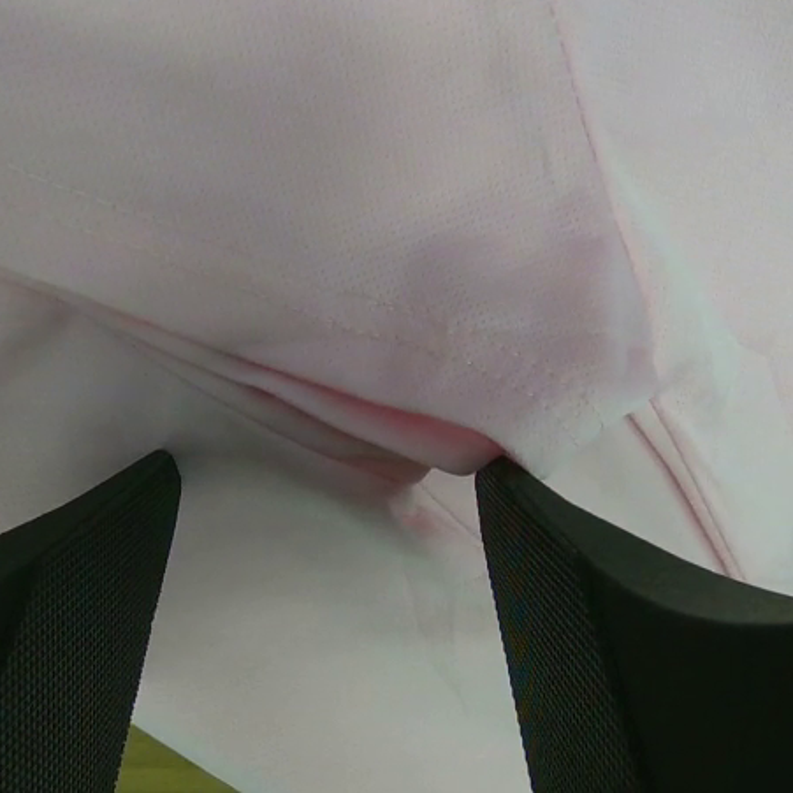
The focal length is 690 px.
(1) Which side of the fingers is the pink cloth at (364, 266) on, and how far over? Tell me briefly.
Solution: 0.9 cm right, approximately.
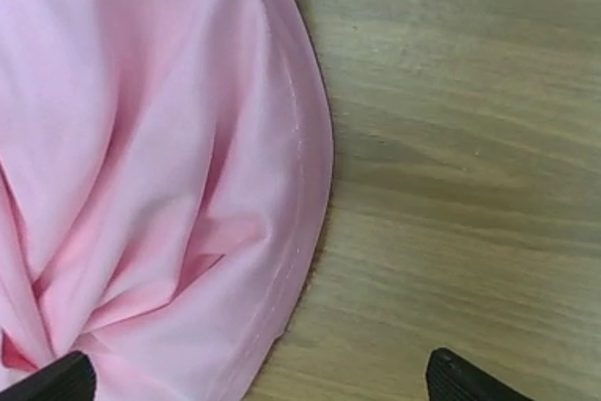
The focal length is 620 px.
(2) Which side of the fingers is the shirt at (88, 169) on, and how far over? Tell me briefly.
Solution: 6.6 cm left, approximately.
